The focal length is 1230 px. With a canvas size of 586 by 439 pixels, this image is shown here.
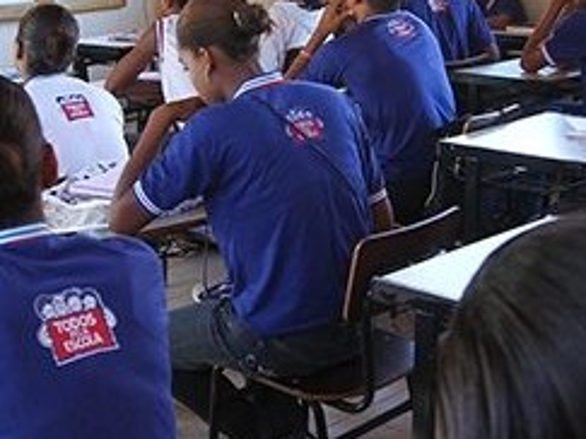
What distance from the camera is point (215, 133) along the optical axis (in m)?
2.63

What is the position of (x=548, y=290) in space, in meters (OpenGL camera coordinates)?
(0.16, -0.04, -0.77)

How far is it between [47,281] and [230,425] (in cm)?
145

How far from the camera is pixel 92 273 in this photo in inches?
63.7

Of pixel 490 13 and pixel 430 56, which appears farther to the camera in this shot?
pixel 490 13

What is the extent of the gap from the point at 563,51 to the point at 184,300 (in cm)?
180

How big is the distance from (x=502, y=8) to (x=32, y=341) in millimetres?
6099

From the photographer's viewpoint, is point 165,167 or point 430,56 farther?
point 430,56

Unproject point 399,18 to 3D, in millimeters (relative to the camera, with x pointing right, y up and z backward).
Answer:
(356, 681, -4198)

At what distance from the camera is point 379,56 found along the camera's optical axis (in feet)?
13.3

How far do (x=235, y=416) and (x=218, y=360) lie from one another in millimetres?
214

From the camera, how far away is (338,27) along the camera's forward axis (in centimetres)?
483

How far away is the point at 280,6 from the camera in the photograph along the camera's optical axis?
5.45m

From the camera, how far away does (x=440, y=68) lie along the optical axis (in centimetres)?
427

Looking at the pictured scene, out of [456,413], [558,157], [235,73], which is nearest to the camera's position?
[456,413]

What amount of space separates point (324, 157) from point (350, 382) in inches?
19.3

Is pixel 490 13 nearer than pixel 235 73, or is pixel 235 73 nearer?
pixel 235 73

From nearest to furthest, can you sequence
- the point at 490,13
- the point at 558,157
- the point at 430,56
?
1. the point at 558,157
2. the point at 430,56
3. the point at 490,13

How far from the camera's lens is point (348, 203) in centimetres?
274

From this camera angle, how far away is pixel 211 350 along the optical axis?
2.82 meters

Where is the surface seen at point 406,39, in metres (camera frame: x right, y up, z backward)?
(0.37, 0.60, -4.13)

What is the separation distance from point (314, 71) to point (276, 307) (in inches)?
62.6

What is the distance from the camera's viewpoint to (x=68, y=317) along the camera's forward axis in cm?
157
